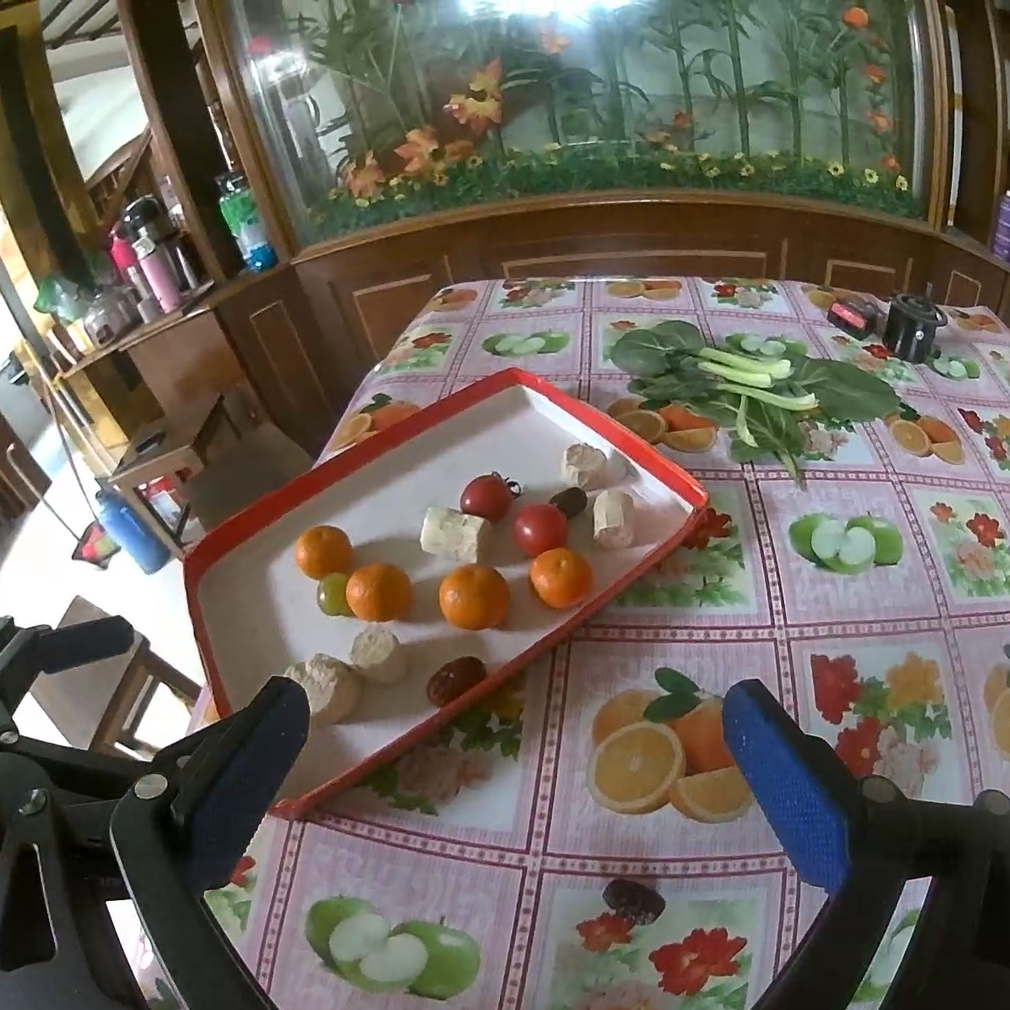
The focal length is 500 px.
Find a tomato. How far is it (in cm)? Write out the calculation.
Pixel: (538, 526)
Edges: (513, 538), (566, 517)
Apparent size = sqrt((566 - 513)^2 + (538 - 517)^2) = 57 px
True size: about 3.1 cm
Depth = focal length * true size / apparent size = 500 * 3.1 / 57 = 27.2 cm
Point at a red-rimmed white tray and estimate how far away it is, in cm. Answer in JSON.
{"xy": [256, 618], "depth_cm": 28.6}
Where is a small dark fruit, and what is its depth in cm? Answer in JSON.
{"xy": [628, 898], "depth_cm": 16.1}
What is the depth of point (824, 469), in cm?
30.2
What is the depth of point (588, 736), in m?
0.23
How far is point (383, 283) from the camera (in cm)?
115.3
